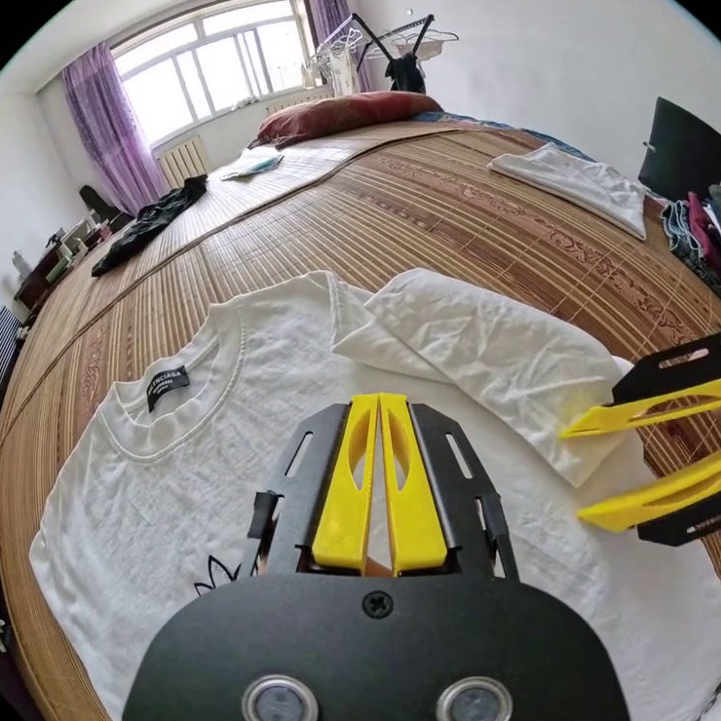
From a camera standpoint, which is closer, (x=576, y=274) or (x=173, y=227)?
(x=576, y=274)

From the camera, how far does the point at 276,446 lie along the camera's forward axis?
26.0cm

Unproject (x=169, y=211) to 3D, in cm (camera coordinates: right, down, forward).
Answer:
(-76.0, -61.2, 87.6)

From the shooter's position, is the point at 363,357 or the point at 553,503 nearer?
the point at 553,503

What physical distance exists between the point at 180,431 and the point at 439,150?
816mm

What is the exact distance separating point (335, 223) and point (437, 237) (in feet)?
0.65

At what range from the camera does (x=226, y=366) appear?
328 mm

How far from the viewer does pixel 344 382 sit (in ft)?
0.94

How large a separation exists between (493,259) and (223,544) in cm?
48.0

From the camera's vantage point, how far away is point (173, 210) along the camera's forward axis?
882mm

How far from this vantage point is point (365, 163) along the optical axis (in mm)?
608

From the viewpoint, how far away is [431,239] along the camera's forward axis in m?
0.42

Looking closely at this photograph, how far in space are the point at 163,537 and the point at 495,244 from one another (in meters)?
0.57

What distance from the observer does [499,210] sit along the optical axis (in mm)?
398

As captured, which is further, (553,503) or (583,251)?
(583,251)

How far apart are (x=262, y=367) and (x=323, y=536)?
0.28 m

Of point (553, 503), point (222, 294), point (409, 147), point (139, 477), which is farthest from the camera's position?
point (409, 147)

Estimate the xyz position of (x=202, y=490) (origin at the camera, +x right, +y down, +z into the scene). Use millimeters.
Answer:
(-168, 130, 241)

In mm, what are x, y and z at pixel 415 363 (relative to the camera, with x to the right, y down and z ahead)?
(54, 2, 268)

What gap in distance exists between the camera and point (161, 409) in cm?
30.2

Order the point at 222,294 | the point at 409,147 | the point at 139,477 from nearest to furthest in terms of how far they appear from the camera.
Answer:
1. the point at 139,477
2. the point at 222,294
3. the point at 409,147

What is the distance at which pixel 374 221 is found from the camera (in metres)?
0.48

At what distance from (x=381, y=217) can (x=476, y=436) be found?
0.43m
